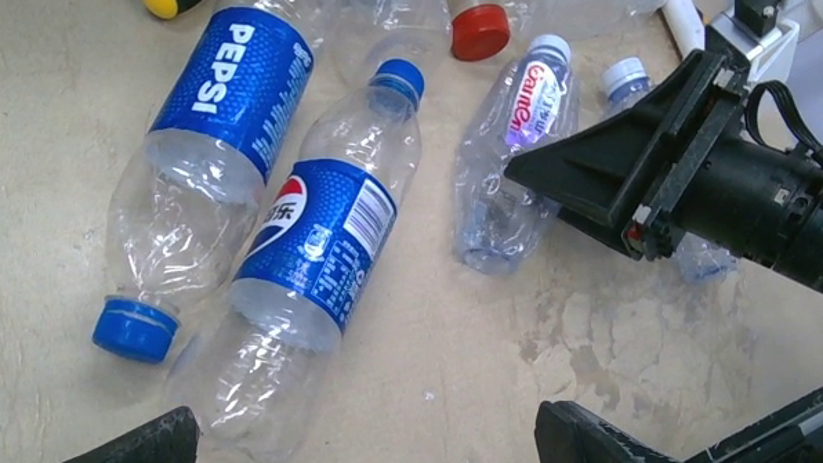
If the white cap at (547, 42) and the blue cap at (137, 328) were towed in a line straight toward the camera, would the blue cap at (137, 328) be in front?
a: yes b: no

a

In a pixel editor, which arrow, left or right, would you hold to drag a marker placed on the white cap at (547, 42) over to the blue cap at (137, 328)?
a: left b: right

a

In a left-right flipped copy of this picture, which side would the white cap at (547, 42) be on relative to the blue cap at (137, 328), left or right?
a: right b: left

b

